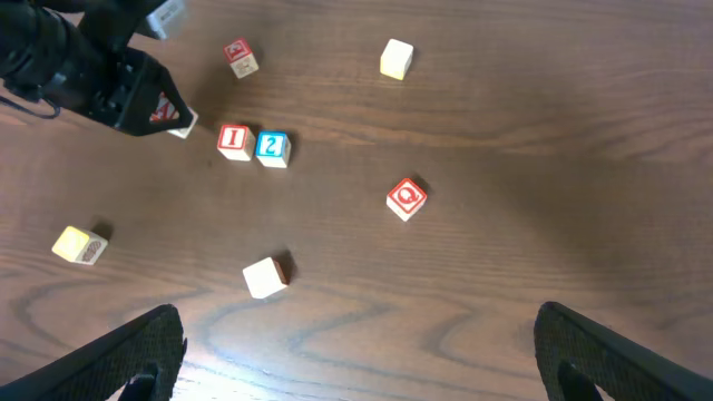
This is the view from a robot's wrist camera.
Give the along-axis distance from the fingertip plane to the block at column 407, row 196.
Approximately 0.269 m.
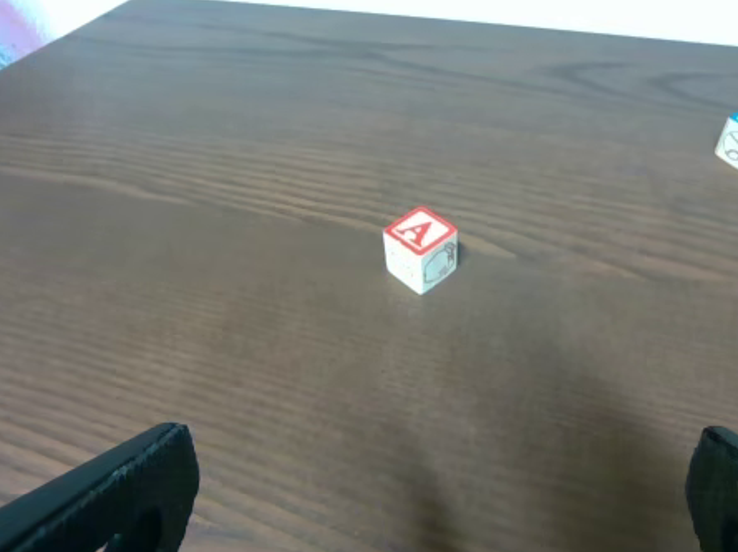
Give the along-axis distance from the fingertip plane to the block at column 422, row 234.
Approximately 0.195 m.
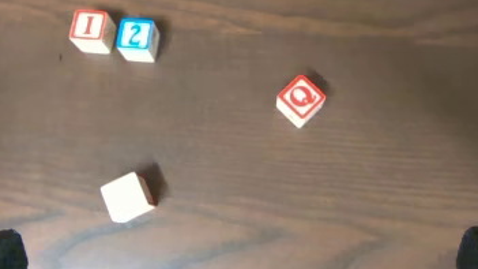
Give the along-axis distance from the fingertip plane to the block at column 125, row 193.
Approximately 0.223 m.
